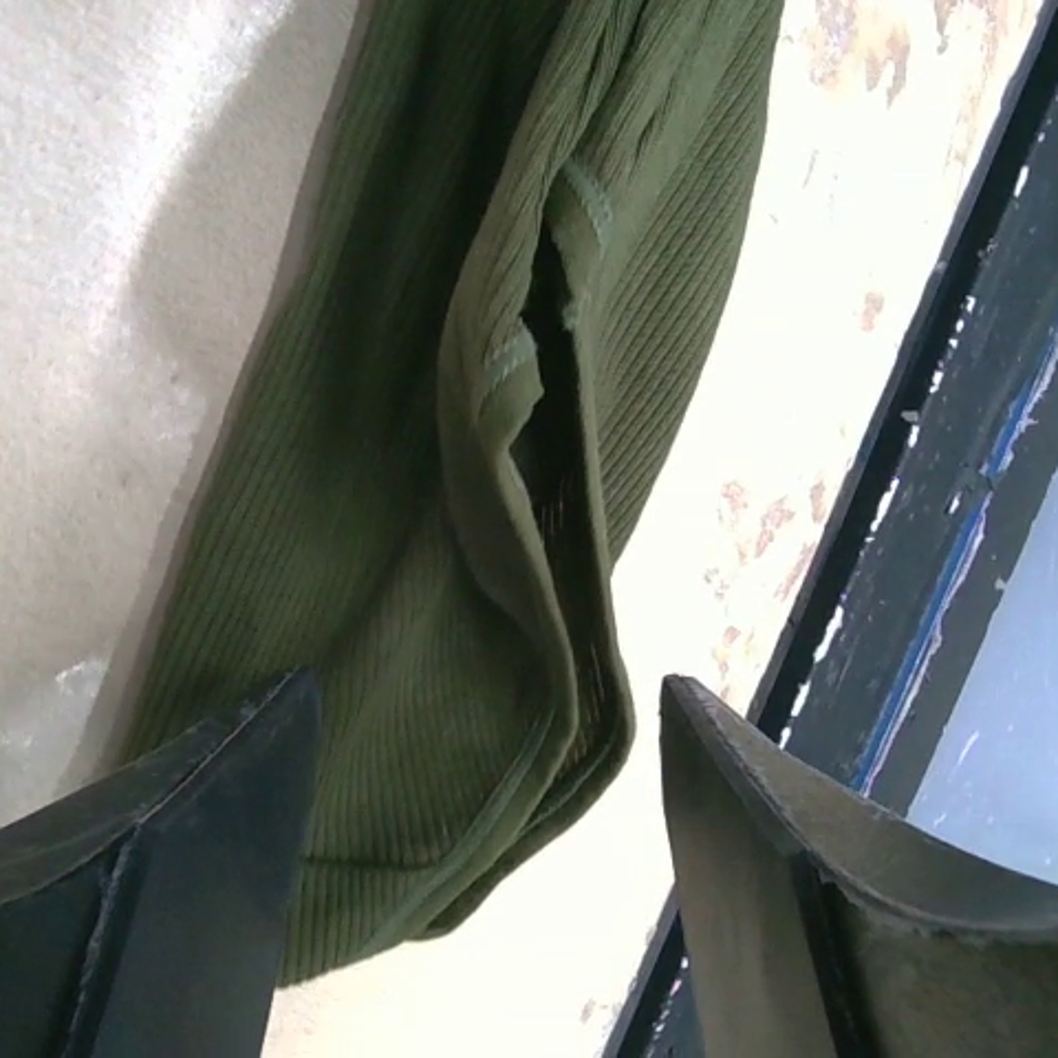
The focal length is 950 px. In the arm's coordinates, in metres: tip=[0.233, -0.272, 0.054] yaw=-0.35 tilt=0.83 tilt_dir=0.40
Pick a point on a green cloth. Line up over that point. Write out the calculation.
Green cloth: pixel (472, 369)
Where the gripper would land: (397, 634)
Error right in the picture ≈ -0.002 m
Error up in the picture ≈ 0.049 m
Picture right, in the arm's axes = (cos(yaw), sin(yaw)) = (cos(-0.35), sin(-0.35)) = (0.939, -0.343)
Picture up, in the arm's axes = (-sin(yaw), cos(yaw)) = (0.343, 0.939)
Move = error right × picture right + error up × picture up = -0.002 × (0.939, -0.343) + 0.049 × (0.343, 0.939) = (0.015, 0.047) m
New position = tip + move = (0.233, -0.272) + (0.015, 0.047) = (0.248, -0.225) m
Length of the move = √(0.015² + 0.047²) = 0.049 m
Lined up before moving (within 0.02 m)? 0.049 ≥ 0.02, so no
